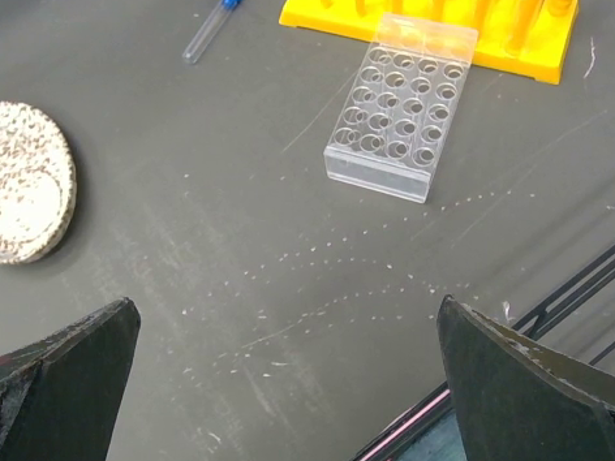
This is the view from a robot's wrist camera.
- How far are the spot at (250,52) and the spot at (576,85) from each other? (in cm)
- roughly 26.6 cm
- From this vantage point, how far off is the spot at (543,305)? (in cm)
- roughly 33.0 cm
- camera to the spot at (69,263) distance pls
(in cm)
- roughly 39.0 cm
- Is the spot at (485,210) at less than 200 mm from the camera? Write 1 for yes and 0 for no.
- 0
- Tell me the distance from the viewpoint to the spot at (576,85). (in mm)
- roughly 397 mm
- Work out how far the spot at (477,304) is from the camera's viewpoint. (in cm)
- roughly 34.0 cm
